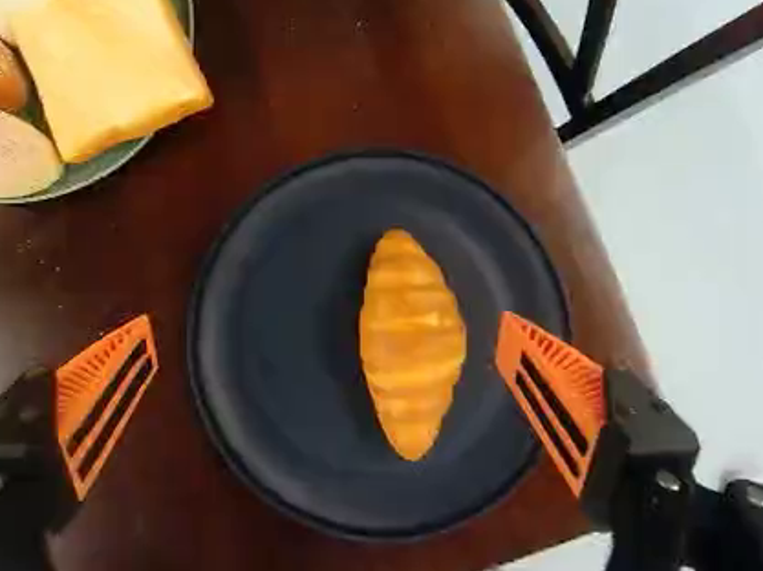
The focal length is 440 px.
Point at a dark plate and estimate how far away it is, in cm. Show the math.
Location: (271, 390)
Edge pixels: (322, 530), (424, 156)
Span in pixels = √((424 - 322)² + (530 - 156)²) = 388 px
Actual span ≈ 26.0 cm
Depth = focal length × actual span / span in pixels = 440 × 26.0 / 388 = 29.5 cm
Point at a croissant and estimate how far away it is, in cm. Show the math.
Location: (412, 346)
Edge pixels: (412, 237), (412, 460)
Span in pixels = 460 - 237 = 223 px
Actual span ≈ 14.2 cm
Depth = focal length × actual span / span in pixels = 440 × 14.2 / 223 = 28.0 cm
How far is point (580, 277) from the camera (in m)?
0.312
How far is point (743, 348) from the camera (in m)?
1.005
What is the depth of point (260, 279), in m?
0.312
